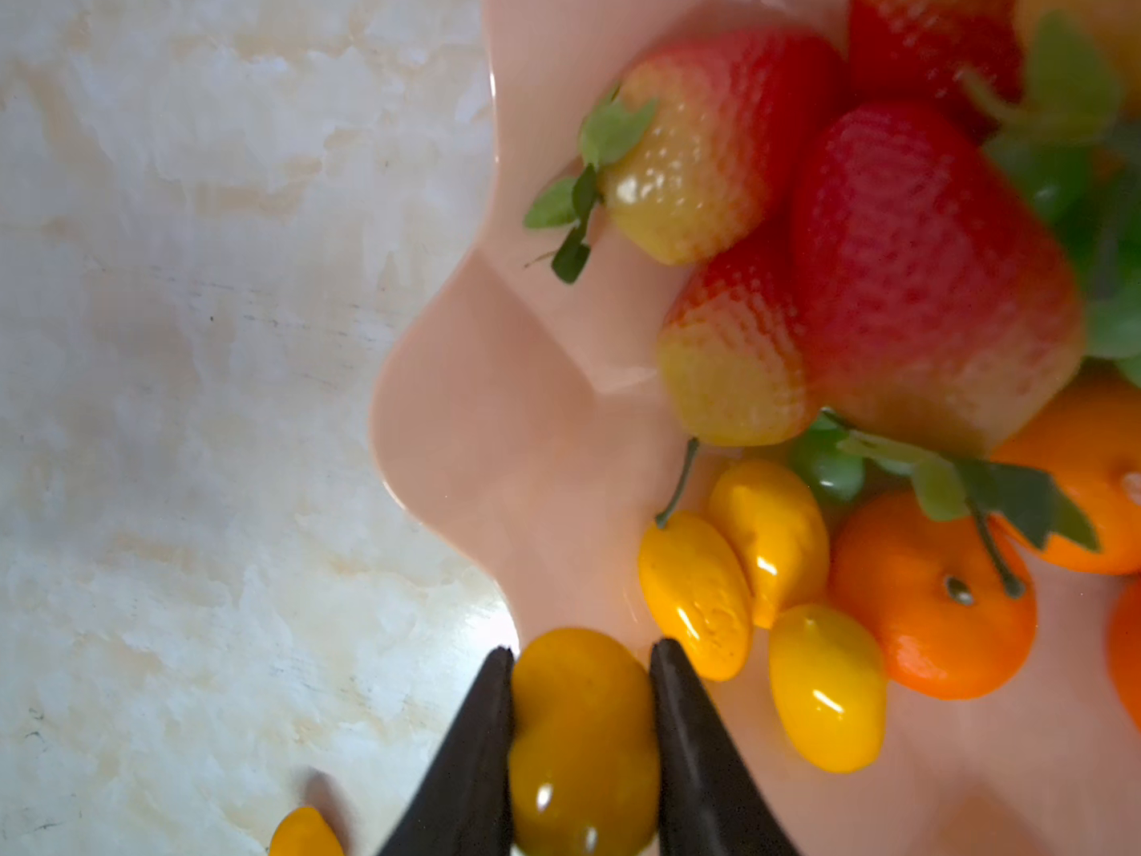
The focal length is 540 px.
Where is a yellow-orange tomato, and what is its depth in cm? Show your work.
Pixel: (581, 741)
Edges: (511, 748), (657, 748)
Size in pixels = 657 - 511 = 146 px
Physical size ≈ 2.1 cm
Depth = focal length × physical size / size in pixels = 540 × 2.1 / 146 = 7.8 cm
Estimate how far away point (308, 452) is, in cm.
20.7
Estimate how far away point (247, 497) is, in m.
0.217
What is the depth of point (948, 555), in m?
0.121
